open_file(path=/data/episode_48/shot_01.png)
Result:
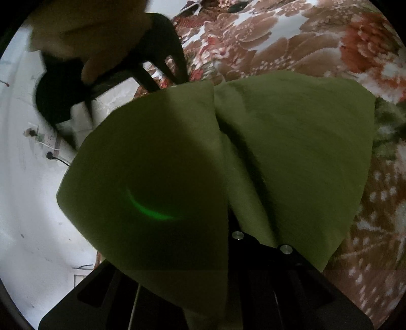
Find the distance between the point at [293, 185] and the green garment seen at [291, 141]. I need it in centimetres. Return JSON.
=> {"answer_cm": 3.4}
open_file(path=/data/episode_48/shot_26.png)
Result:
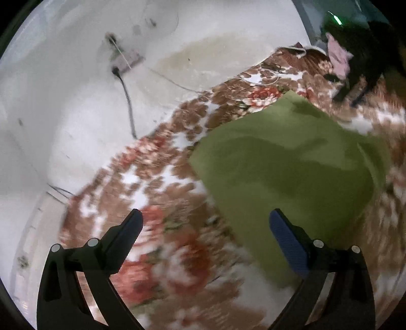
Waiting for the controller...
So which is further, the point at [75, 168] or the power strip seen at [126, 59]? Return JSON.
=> {"answer": "point at [75, 168]"}
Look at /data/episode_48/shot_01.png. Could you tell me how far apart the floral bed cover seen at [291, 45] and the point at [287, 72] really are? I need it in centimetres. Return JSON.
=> {"answer_cm": 5.8}
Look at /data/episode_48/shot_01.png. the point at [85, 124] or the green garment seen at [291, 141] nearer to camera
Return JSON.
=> {"answer": "green garment seen at [291, 141]"}
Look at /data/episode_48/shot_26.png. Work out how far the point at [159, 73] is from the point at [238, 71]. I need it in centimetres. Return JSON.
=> {"answer_cm": 41.5}
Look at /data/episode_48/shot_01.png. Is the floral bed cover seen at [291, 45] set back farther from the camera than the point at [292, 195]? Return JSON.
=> {"answer": true}
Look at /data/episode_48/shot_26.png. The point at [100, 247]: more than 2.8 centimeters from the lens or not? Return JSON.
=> {"answer": true}
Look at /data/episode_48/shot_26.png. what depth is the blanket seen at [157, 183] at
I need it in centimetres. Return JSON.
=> {"answer_cm": 48.5}
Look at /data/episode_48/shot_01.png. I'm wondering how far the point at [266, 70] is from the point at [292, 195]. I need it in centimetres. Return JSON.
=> {"answer_cm": 15.0}
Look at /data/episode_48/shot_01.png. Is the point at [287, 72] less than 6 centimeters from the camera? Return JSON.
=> {"answer": false}
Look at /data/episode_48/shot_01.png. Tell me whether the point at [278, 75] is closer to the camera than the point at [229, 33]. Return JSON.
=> {"answer": true}
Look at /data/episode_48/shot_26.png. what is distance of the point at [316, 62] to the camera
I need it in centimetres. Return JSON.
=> {"answer_cm": 55.6}
